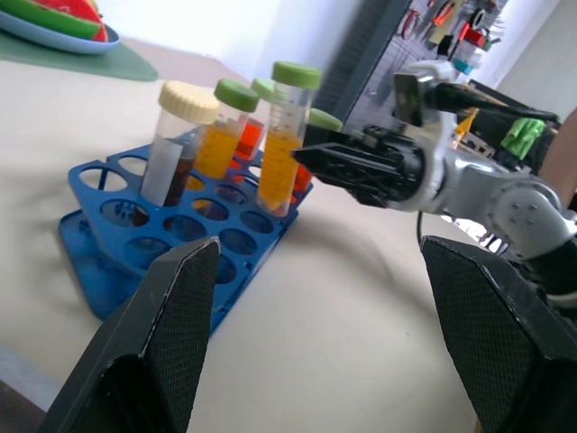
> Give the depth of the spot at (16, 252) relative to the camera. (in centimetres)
21.0 cm
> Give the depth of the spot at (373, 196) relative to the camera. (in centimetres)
29.8 cm
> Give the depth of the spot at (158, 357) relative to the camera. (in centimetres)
6.2 cm
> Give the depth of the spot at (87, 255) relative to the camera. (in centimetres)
21.7 cm
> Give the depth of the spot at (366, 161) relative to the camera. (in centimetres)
26.7 cm
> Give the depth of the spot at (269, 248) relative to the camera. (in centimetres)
26.8 cm
